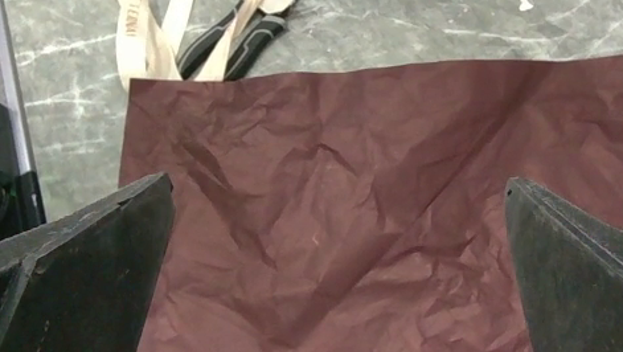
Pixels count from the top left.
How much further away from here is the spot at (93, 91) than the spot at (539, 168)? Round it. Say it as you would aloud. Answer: Five inches
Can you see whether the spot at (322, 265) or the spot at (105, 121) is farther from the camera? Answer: The spot at (105, 121)
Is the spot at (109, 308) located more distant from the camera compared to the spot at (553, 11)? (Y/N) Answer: N
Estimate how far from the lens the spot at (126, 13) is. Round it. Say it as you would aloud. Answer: Twenty inches
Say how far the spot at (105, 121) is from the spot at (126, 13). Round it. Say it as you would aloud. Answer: Four inches
